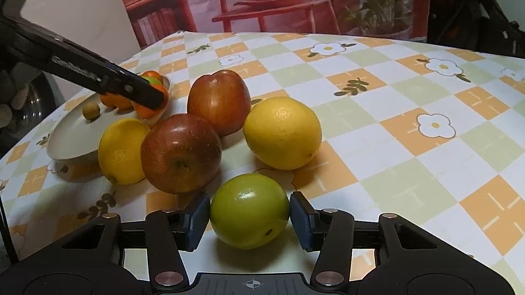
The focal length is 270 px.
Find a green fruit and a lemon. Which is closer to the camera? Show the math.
Green fruit: at (250, 216), depth ≈ 12.7 cm
Lemon: at (283, 132), depth ≈ 18.5 cm
Compare the depths: 12.7 < 18.5
Answer: green fruit
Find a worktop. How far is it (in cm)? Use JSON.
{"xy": [427, 99], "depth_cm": 24.6}
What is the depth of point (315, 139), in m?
0.191
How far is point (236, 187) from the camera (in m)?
0.136
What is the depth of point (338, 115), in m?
0.259
